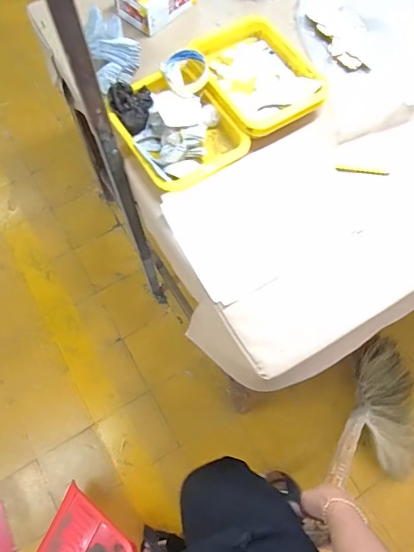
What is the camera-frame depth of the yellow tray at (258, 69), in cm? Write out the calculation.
Opposite edges: (231, 23), (286, 126)
Physical size across the view ≈ 23.4 cm
Size in the image = √((286 − 231)² + (126 − 23)²) = 117 px
Focal length ≈ 420 px
Depth = focal length × physical size ÷ size in the image = 420 × 23.4 ÷ 117 = 84.0 cm
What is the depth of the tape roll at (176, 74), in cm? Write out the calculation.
Opposite edges: (176, 51), (196, 93)
Physical size across the view ≈ 9.0 cm
Size in the image = √((196 − 176)² + (93 − 51)²) = 47 px
Depth = focal length × physical size ÷ size in the image = 420 × 9.0 ÷ 47 = 80.4 cm
